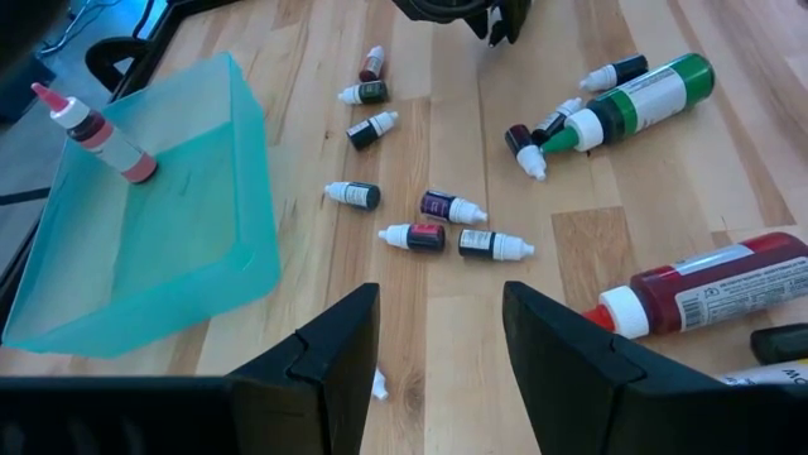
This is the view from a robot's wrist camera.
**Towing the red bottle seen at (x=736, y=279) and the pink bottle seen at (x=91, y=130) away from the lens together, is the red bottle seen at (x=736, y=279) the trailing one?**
yes

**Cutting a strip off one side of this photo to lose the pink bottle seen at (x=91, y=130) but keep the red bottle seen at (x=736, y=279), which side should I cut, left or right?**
left

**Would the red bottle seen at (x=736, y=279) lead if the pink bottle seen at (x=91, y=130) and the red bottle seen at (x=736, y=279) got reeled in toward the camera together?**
yes

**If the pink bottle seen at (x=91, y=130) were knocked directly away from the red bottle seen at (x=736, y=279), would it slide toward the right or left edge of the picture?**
left

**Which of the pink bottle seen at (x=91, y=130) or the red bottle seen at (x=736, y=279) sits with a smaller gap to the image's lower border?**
the red bottle

